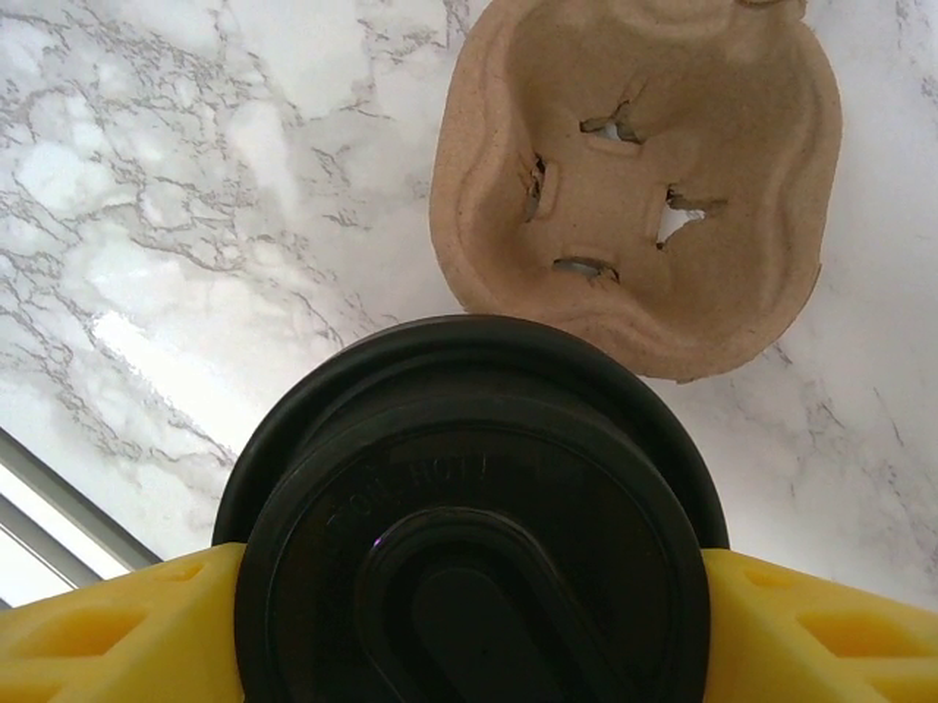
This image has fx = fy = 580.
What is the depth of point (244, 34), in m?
0.203
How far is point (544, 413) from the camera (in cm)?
7.9
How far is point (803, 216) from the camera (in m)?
0.151
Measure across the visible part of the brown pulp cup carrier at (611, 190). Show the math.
Actual size ≈ 10.5 cm
Edges: (433, 190), (830, 190)
Apparent size = 830 − 433 = 397 px
